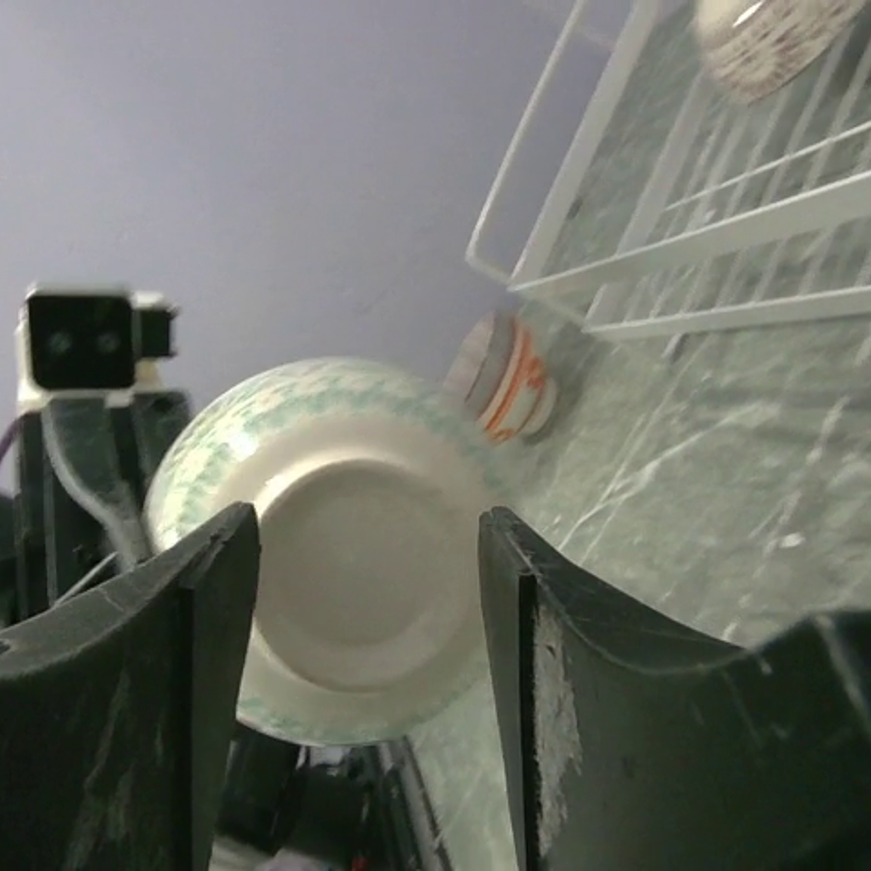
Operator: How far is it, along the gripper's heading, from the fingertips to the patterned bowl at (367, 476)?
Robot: 12 millimetres
